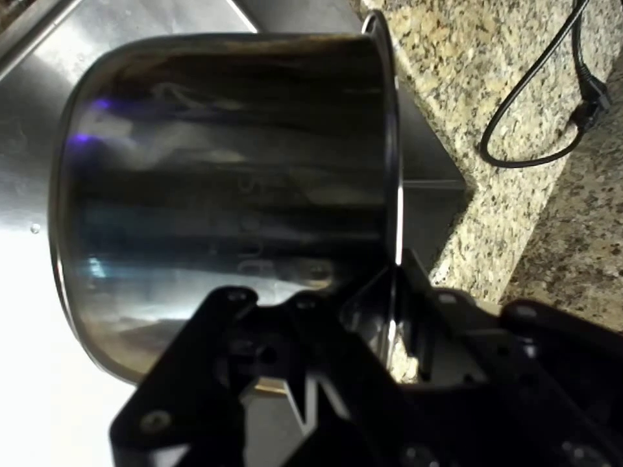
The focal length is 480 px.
Say which is more distant from the camera: the spot at pixel 290,129 or the spot at pixel 253,341.
Answer:
The spot at pixel 290,129.
Tell me the distance between the camera and the spot at pixel 321,111. No need to be exact.
Answer:
6 inches.
quick q: the spot at pixel 243,83 under 9 inches from the cam?
Answer:
Yes.
For this image, determine the depth of the spot at pixel 5,375. No need to be exact.
Answer:
16 inches.
Report the depth value at the spot at pixel 2,161. No need to be exact.
Answer:
15 inches.
